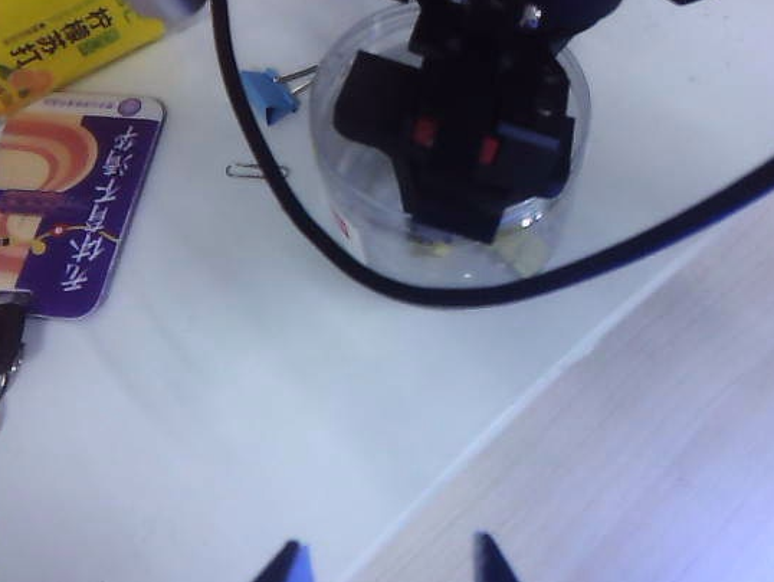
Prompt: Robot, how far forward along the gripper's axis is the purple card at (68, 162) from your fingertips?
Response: 214mm

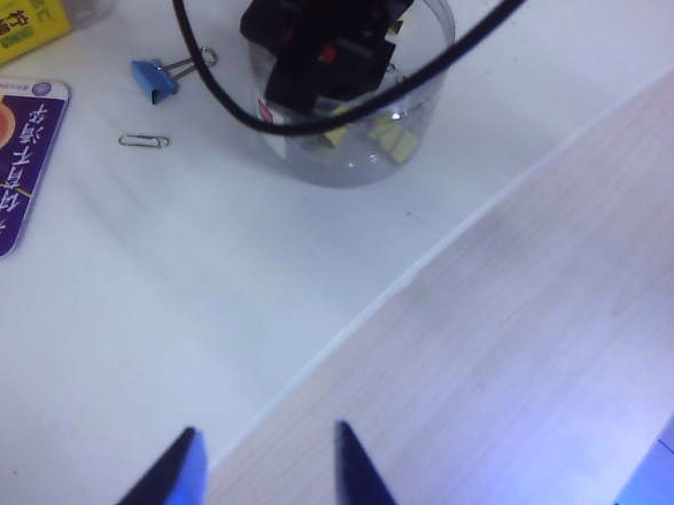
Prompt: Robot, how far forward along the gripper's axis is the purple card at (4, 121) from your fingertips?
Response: 217mm

